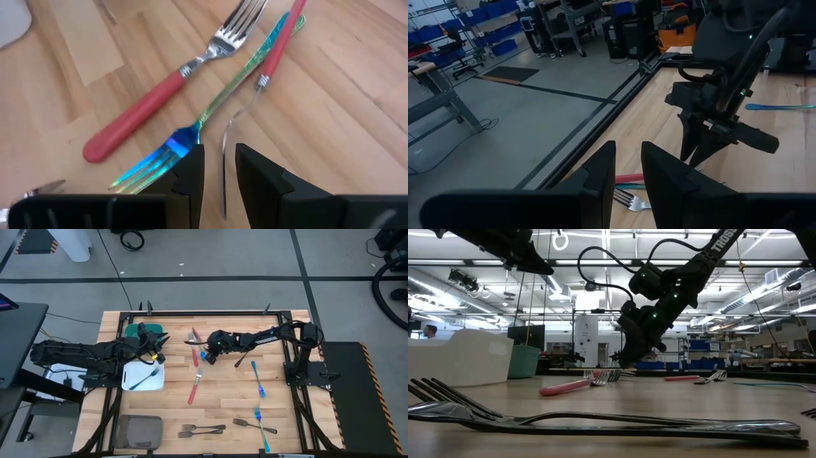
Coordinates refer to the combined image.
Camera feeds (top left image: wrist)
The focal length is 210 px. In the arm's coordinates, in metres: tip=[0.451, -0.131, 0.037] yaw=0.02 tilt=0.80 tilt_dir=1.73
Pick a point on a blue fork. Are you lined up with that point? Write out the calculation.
Blue fork: pixel (167, 153)
Going straight down, the gripper lands at: (225, 165)
Error right in the image ≈ -0.041 m
Error up in the image ≈ 0.009 m
Image right, in the arm's axes = (cos(yaw), sin(yaw)) = (cos(0.02), sin(0.02)) = (1.000, 0.020)
Image up, in the arm's axes = (-sin(yaw), cos(yaw)) = (-0.020, 1.000)
Move = error right × image right + error up × image up = -0.041 × (1.000, 0.020) + 0.009 × (-0.020, 1.000) = (-0.041, 0.008) m
New position = tip + move = (0.451, -0.131) + (-0.041, 0.008) = (0.410, -0.123) m
Length of the move = √((-0.041)² + 0.008²) = 0.042 m
Lined up (within 0.02 m)? 0.042 ≥ 0.02, so no
